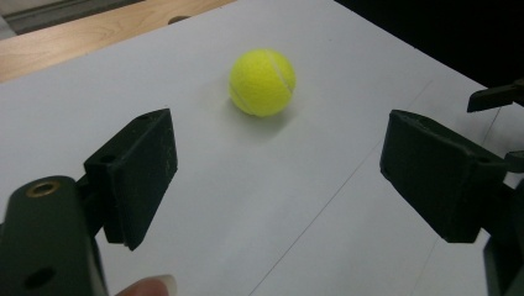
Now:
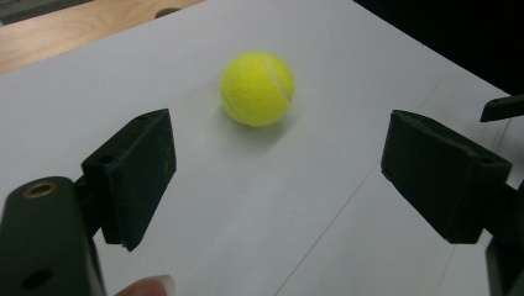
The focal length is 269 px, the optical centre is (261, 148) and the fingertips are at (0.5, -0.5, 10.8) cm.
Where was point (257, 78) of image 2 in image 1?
[262, 71]
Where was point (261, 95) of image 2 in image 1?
[266, 85]
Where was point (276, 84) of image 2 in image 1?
[279, 76]
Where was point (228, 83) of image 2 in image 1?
[236, 75]
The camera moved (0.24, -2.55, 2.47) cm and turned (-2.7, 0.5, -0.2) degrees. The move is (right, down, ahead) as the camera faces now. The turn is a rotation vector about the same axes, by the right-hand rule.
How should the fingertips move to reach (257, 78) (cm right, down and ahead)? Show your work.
In image 1: (262, 71)
Lens distortion: small
Without the rotation = (262, 71) rotated by (2.7, -0.5, 0.2) degrees = (260, 57)
Parallax in y = 57 − 78 = -21 px
Pixels from centre = 57 − 148 = -91 px
Depth = (focal length × move down − pixels from centre × move ahead) / parallax = (269 × (-2.55) − (-91) × 2.47) / (-21) = (-685.95 − (-224.77)) / (-21) = -461.18 / (-21) = 22.0 cm
Right of the camera = (x − centre x) × depth / focal length = (257 − 261) × 22.0 / 269 = -0.3 cm
Down from the camera = (y − centre y) × depth / focal length = (78 − 148) × 22.0 / 269 = -5.7 cm
From the fingertips = (right, down, depth) − fingertips = (-0.3, -5.7, 22.0) − (0.5, -0.5, 10.8) = (-0.8, -5.2, 11.2) cm
If I closed now, would that point be between the fingertips? no
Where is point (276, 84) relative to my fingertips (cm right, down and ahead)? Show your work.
In image 1: (279, 76)
Lens distortion: small
Without the rotation = (279, 76) rotated by (2.7, -0.5, 0.2) degrees = (277, 62)
Parallax in y = 62 − 84 = -22 px
Pixels from centre = 62 − 148 = -86 px
Depth = (focal length × move down − pixels from centre × move ahead) / parallax = (269 × (-2.55) − (-86) × 2.47) / (-22) = (-685.95 − (-212.42)) / (-22) = -473.53 / (-22) = 21.5 cm
Right of the camera = (x − centre x) × depth / focal length = (276 − 261) × 21.5 / 269 = 1.2 cm
Down from the camera = (y − centre y) × depth / focal length = (84 − 148) × 21.5 / 269 = -5.1 cm
From the fingertips = (right, down, depth) − fingertips = (1.2, -5.1, 21.5) − (0.5, -0.5, 10.8) = (0.7, -4.6, 10.7) cm
If I closed now, would that point be between the fingertips? no
